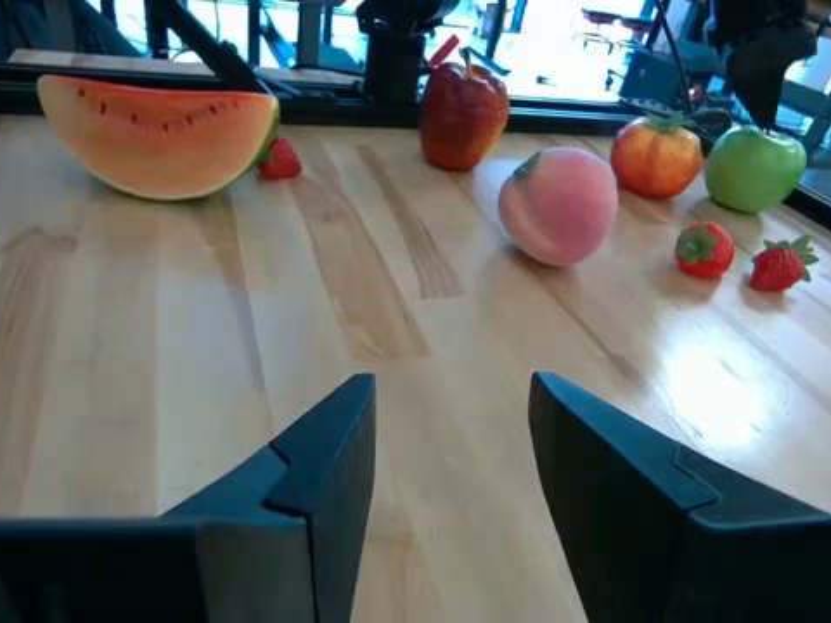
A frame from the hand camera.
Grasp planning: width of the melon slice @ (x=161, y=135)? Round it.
approx. 0.07 m

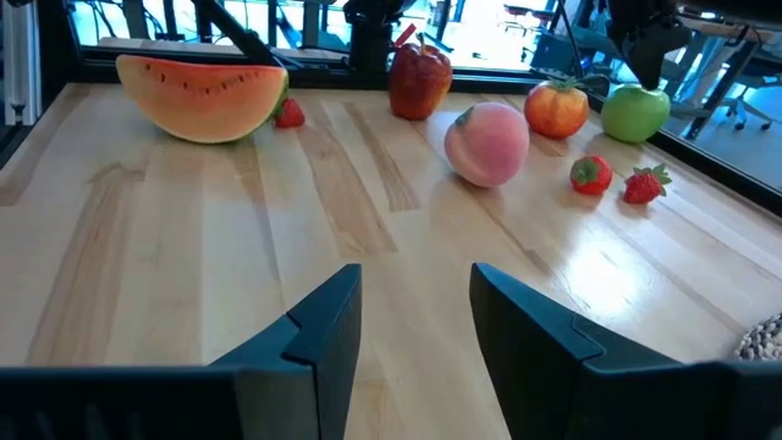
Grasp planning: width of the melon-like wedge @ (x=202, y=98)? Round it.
approx. 0.07 m

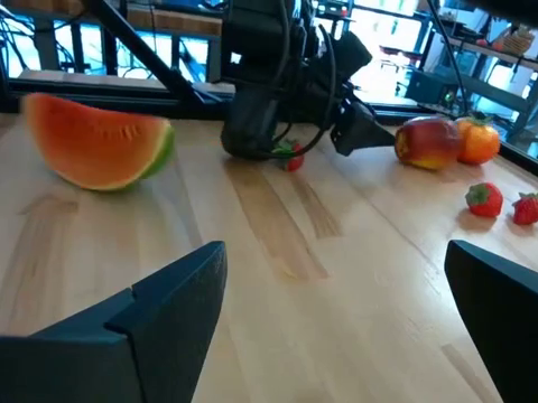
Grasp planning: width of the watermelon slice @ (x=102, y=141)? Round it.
approx. 0.07 m

